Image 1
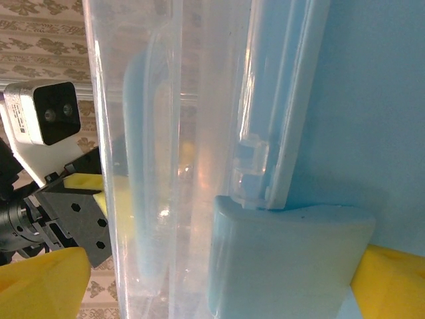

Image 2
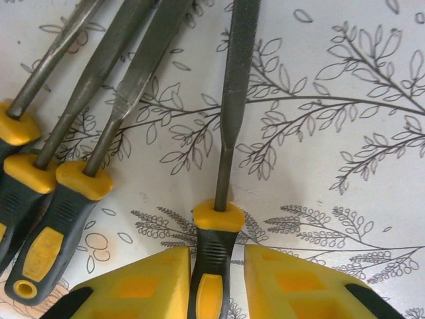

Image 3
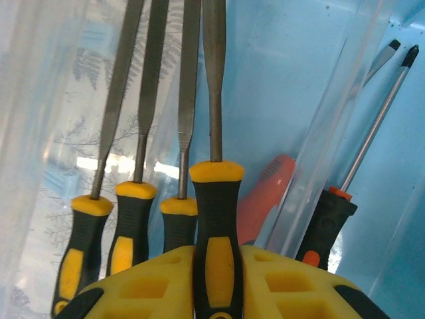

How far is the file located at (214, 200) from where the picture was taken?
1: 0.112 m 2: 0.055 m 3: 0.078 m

3

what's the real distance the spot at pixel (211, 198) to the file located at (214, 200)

0.001 m

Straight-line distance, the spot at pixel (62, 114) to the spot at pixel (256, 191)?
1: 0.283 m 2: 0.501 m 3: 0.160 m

3

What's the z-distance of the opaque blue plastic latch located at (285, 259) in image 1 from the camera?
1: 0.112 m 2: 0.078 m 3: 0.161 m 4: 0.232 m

2

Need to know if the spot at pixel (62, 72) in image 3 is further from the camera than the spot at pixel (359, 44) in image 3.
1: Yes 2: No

1

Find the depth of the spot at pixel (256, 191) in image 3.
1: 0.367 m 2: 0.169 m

2

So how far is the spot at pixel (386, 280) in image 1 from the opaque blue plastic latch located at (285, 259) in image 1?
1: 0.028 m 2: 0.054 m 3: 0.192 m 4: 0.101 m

1

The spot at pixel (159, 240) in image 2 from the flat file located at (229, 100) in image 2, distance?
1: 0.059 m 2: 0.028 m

1

